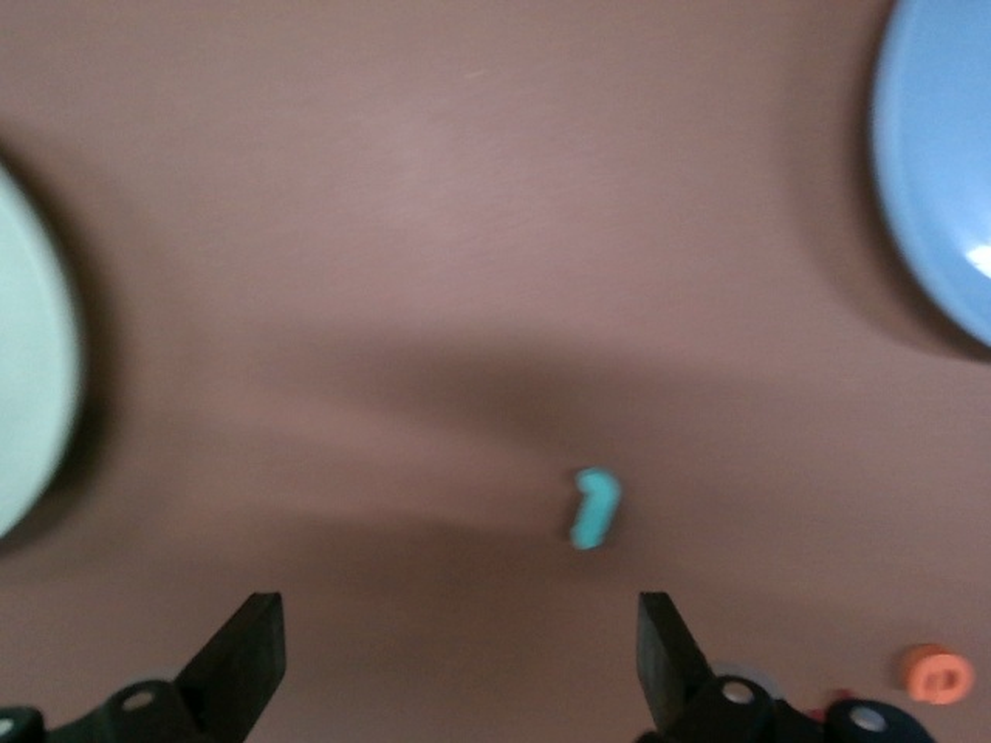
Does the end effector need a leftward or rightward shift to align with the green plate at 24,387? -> left
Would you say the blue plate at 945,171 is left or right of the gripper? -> right
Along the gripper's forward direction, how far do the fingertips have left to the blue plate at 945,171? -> approximately 2.7 inches
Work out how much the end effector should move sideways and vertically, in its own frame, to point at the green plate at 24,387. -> left by 6.8 inches, up by 2.1 inches
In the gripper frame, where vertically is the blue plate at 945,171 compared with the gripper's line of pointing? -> up by 5.3 inches
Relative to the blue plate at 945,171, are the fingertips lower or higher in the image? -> lower
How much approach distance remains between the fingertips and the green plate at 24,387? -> approximately 2.7 inches
